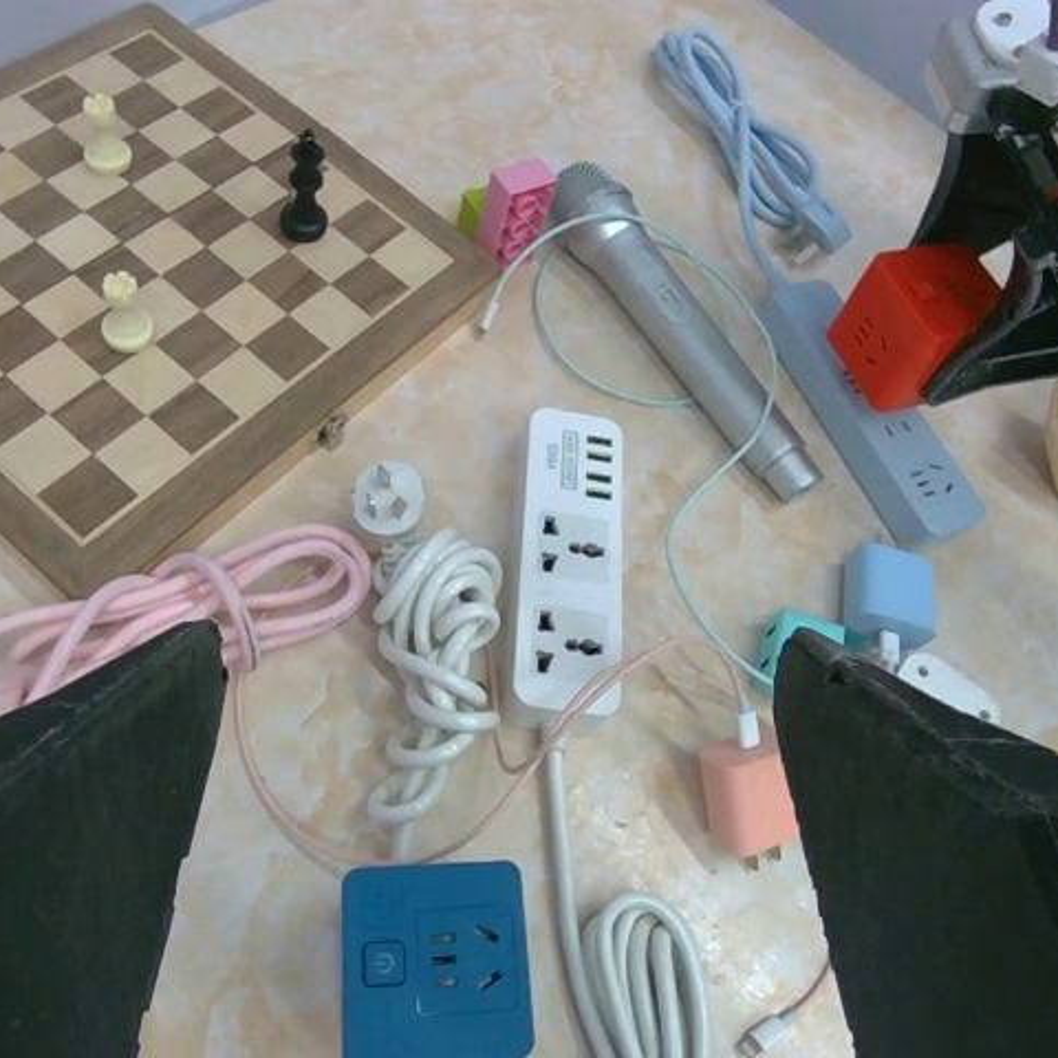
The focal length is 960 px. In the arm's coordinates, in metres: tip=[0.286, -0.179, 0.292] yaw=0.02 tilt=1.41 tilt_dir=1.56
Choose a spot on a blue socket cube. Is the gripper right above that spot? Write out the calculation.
Blue socket cube: at (433, 959)
Spot straight below the gripper: (395, 882)
Offset right in the image ≈ 0.014 m
Offset up in the image ≈ -0.023 m
Image right, in the arm's axes = (cos(yaw), sin(yaw)) = (cos(0.02), sin(0.02)) = (1.000, 0.020)
Image up, in the arm's axes = (-sin(yaw), cos(yaw)) = (-0.020, 1.000)
Move = offset right × image right + offset up × image up = 0.014 × (1.000, 0.020) + (-0.023) × (-0.020, 1.000) = (0.014, -0.023) m
Target = tip + move = (0.286, -0.179) + (0.014, -0.023) = (0.300, -0.202) m
Distance to move = √(0.014² + (-0.023)²) = 0.027 m
Lined up (within 0.02 m)? 0.027 ≥ 0.02, so no
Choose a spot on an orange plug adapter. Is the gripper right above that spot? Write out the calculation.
Orange plug adapter: at (746, 794)
Spot straight below the gripper: (395, 882)
Offset right in the image ≈ 0.150 m
Offset up in the image ≈ 0.050 m
Image right, in the arm's axes = (cos(yaw), sin(yaw)) = (cos(0.02), sin(0.02)) = (1.000, 0.020)
Image up, in the arm's axes = (-sin(yaw), cos(yaw)) = (-0.020, 1.000)
Move = offset right × image right + offset up × image up = 0.150 × (1.000, 0.020) + 0.050 × (-0.020, 1.000) = (0.149, 0.053) m
Target = tip + move = (0.286, -0.179) + (0.149, 0.053) = (0.435, -0.126) m
Distance to move = √(0.149² + 0.053²) = 0.158 m
Lined up (within 0.02 m)? 0.158 ≥ 0.02, so no
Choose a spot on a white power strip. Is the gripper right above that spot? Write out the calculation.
White power strip: at (571, 563)
Spot straight below the gripper: (395, 882)
Offset right in the image ≈ 0.079 m
Offset up in the image ≈ 0.155 m
Image right, in the arm's axes = (cos(yaw), sin(yaw)) = (cos(0.02), sin(0.02)) = (1.000, 0.020)
Image up, in the arm's axes = (-sin(yaw), cos(yaw)) = (-0.020, 1.000)
Move = offset right × image right + offset up × image up = 0.079 × (1.000, 0.020) + 0.155 × (-0.020, 1.000) = (0.076, 0.157) m
Target = tip + move = (0.286, -0.179) + (0.076, 0.157) = (0.362, -0.022) m
Distance to move = √(0.076² + 0.157²) = 0.174 m
Lined up (within 0.02 m)? 0.174 ≥ 0.02, so no
